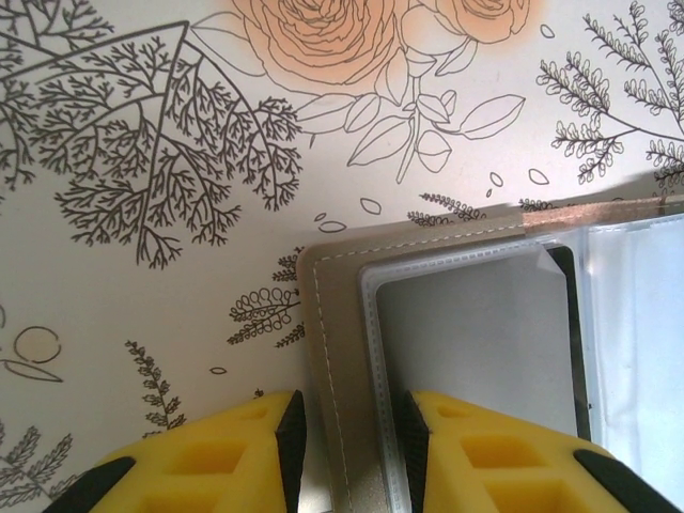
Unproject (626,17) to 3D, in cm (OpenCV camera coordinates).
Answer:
(7.7, -6.6, 11.3)

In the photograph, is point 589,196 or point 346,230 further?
point 589,196

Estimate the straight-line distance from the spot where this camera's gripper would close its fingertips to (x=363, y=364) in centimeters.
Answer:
1.0

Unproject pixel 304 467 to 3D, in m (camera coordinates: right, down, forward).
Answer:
(-0.010, 0.049, 0.096)

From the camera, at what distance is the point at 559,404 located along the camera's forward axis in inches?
4.40

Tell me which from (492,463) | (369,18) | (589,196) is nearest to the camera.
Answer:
(492,463)

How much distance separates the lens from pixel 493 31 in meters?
0.101

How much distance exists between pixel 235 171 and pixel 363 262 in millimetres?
34

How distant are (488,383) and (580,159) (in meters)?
0.065

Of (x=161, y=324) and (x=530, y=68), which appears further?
(x=530, y=68)

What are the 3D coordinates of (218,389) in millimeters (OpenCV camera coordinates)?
(-27, 28, 89)

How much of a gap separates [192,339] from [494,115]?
0.289 ft

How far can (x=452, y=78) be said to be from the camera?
0.325 ft

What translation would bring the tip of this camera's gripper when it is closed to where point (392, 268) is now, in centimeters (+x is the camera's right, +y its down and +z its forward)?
(0.9, -3.2, 0.1)

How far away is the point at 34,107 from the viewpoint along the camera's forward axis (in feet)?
0.244

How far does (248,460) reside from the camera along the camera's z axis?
0.062 metres

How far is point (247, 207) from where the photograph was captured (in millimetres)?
87

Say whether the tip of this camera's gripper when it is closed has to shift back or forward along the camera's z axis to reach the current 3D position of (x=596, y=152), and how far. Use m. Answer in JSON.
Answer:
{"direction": "forward", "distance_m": 0.021}

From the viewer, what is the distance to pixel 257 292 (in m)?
0.089

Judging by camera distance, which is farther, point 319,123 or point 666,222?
point 666,222

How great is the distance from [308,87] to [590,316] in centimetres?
9.5

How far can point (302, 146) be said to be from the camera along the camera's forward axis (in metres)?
0.090

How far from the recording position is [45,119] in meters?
0.075

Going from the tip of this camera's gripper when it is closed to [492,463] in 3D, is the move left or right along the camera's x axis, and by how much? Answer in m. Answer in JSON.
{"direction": "right", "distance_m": 0.023}

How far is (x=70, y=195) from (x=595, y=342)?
0.132 m

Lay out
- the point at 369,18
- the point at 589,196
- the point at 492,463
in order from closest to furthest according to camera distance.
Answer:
the point at 492,463, the point at 369,18, the point at 589,196

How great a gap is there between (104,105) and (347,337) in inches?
2.64
